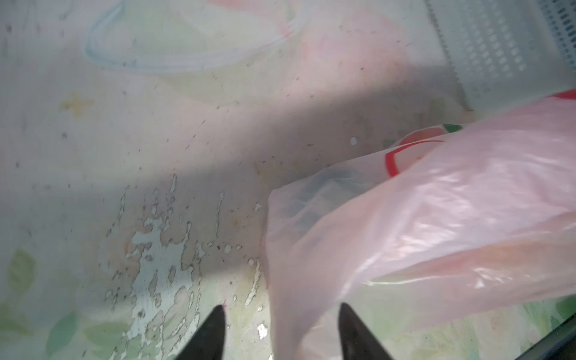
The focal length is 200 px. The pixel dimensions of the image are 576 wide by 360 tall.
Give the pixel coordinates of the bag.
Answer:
(436,202)

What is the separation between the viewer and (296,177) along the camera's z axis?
223 millimetres

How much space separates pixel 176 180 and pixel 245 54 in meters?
0.16

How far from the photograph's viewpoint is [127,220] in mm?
179

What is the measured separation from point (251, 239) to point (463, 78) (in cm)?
40.5

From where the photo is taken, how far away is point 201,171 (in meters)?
0.20

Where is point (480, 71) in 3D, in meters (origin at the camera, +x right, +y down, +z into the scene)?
(0.302, -0.173, 0.307)

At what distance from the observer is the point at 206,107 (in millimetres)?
211

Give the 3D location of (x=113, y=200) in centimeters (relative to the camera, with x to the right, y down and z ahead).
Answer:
(-14.9, 0.6, 17.8)

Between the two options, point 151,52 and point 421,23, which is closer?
point 151,52

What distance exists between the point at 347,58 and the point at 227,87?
6.58 inches

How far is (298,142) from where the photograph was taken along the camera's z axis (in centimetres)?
23.1

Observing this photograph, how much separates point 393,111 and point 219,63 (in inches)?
9.09

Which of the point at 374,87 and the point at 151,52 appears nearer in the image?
the point at 151,52

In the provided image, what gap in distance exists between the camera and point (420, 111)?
0.954ft

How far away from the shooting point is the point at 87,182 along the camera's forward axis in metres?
0.17

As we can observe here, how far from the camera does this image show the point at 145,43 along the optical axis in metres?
0.21
